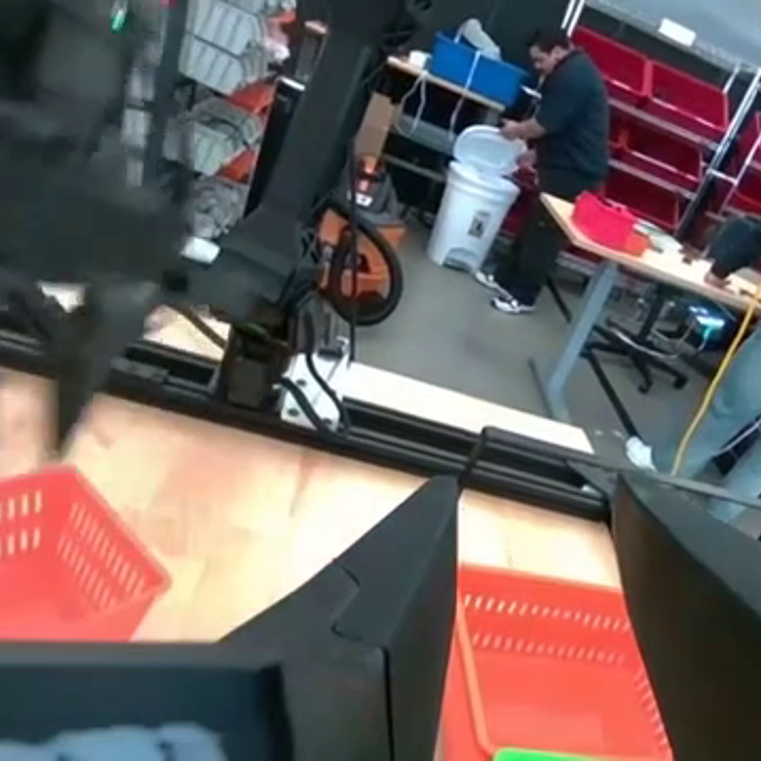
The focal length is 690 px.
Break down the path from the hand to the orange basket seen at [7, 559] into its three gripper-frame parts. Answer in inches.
10.8 left, then 6.8 down, then 9.1 forward
